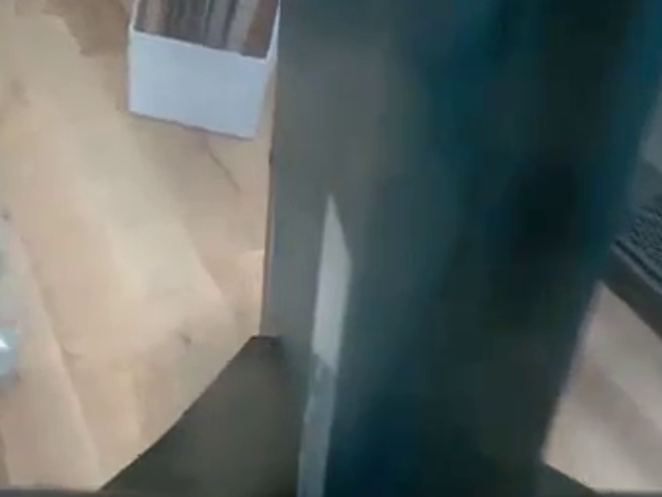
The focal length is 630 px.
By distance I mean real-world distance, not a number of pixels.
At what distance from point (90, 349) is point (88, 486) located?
68 millimetres

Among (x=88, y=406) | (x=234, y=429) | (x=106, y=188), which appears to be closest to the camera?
(x=234, y=429)

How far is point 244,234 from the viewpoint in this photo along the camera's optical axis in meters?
0.370

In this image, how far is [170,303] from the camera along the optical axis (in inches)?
12.71

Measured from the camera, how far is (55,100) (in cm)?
41.5

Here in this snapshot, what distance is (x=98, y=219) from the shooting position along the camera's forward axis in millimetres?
351

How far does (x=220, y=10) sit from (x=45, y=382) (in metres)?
0.239

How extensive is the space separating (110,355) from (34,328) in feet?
0.133

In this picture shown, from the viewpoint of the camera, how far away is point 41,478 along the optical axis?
0.246m

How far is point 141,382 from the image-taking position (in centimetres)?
28.8

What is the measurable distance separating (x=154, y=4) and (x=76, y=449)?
263mm

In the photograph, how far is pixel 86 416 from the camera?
269 millimetres

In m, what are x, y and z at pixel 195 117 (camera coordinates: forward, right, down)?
(0.422, -0.092, -0.088)

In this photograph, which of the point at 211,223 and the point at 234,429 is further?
the point at 211,223

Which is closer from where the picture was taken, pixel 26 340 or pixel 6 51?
pixel 26 340

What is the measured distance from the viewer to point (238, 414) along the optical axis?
7.3 centimetres

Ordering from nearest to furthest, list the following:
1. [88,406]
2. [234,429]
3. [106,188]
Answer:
[234,429], [88,406], [106,188]

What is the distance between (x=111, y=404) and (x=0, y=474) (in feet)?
0.177

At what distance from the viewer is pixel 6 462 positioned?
0.808ft

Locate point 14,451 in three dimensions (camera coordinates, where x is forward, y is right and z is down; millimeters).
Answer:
(250, -133, 86)

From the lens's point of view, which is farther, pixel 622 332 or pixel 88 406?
pixel 622 332

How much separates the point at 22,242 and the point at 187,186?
0.106 meters

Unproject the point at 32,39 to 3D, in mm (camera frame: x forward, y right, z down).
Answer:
(458, -228, -160)
